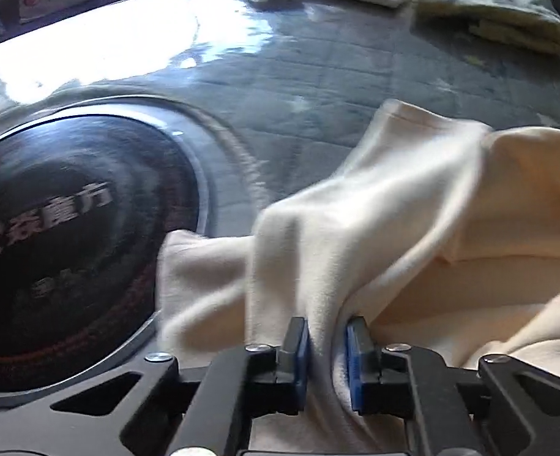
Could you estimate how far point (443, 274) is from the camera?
0.194 meters

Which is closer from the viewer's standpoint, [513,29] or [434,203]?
[434,203]

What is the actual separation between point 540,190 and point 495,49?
287 millimetres

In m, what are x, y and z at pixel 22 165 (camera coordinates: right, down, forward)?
(-0.188, -0.043, 0.292)

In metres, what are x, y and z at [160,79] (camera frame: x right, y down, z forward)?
(-0.102, -0.122, 0.358)

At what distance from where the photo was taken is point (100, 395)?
0.081m

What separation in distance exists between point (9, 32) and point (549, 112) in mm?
1611

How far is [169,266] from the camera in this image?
209 millimetres

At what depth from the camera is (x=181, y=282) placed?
0.663 ft

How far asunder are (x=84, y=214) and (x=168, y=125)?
0.311 ft

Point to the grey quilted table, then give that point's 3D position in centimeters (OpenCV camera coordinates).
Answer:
(325,82), at (3.5, -11.6, 35.2)

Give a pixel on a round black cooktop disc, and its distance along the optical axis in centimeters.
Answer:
(43, 241), 24.5 centimeters

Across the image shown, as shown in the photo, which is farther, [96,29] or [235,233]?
[96,29]

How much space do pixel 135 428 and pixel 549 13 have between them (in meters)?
0.555

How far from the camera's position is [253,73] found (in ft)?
1.182

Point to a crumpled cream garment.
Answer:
(447,229)

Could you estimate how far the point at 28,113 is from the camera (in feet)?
1.104

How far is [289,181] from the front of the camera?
273mm

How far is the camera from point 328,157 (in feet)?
0.944

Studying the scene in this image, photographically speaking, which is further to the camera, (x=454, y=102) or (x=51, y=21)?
(x=51, y=21)
